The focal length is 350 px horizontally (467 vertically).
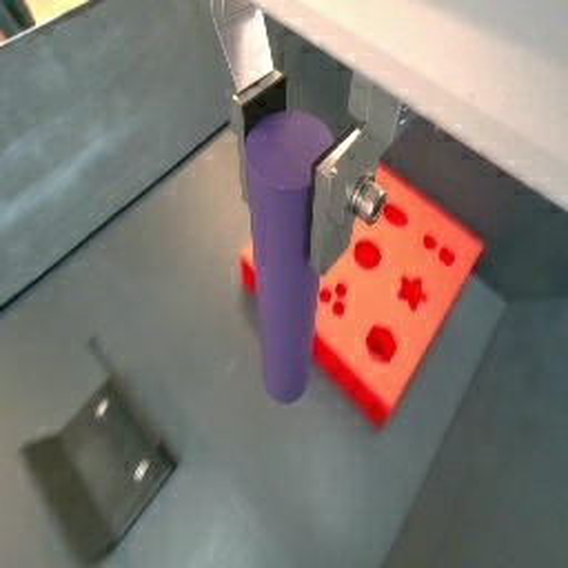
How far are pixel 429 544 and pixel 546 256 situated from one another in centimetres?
29.4

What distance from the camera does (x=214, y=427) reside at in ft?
1.317

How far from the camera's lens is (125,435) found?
15.26 inches

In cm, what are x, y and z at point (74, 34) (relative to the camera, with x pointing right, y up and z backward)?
(-29.3, 27.0, -49.4)

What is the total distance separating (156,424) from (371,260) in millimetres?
309

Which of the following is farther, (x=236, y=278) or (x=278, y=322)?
(x=236, y=278)

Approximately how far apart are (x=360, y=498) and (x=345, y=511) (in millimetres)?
20

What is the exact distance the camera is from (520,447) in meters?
0.338

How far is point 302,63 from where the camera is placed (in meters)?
0.547

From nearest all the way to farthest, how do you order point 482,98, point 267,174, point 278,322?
point 482,98
point 267,174
point 278,322

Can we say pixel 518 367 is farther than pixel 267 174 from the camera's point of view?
Yes

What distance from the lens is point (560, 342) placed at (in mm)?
388

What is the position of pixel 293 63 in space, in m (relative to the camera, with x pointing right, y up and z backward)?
(0.027, 0.269, -0.559)

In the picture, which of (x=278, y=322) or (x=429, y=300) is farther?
(x=429, y=300)

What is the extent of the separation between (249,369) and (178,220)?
0.705ft

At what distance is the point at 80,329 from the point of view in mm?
450

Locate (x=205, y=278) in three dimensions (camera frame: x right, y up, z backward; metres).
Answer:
(-0.102, 0.006, -0.486)

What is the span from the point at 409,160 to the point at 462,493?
327mm

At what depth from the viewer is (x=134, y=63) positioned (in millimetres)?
537

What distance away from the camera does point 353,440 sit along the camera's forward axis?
0.398 meters

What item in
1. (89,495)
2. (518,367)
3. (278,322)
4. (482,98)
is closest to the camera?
(482,98)

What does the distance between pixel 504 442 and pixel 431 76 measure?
37.7cm

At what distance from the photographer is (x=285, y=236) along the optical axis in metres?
0.132
